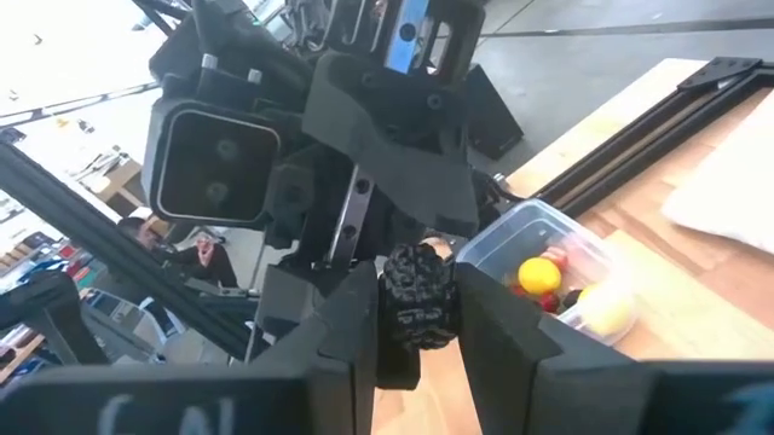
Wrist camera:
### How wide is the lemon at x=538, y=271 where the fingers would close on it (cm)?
About 4.5 centimeters

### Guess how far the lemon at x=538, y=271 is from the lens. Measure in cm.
About 43.9 centimeters

